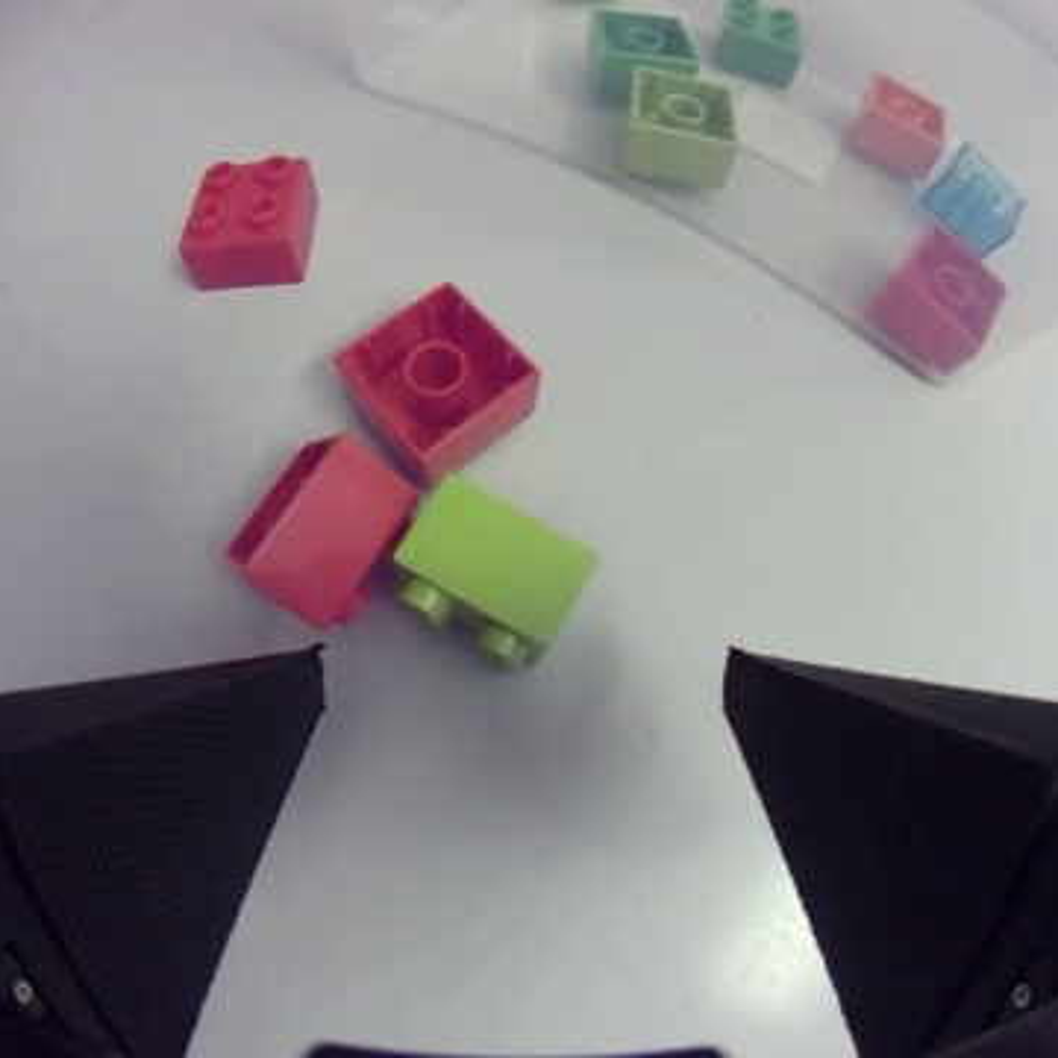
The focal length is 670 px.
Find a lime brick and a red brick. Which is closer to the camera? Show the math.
Lime brick: at (495, 565), depth: about 11.4 cm
Red brick: at (436, 374), depth: about 14.2 cm
Depths: 11.4 < 14.2
Closer to the camera: lime brick
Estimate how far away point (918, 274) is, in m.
0.14
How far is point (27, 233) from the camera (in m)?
0.17
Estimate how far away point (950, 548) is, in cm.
15.5
